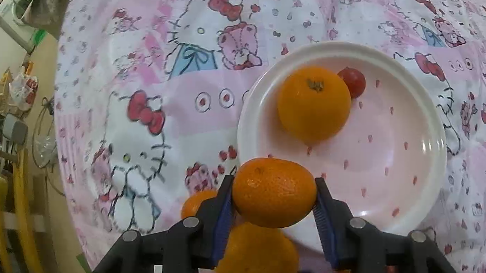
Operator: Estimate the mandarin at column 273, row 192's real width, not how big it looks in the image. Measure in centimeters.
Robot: 4.1 cm
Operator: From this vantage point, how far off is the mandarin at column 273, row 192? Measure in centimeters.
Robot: 9.3 cm
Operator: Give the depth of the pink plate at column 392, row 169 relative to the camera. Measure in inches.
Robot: 7.2 in
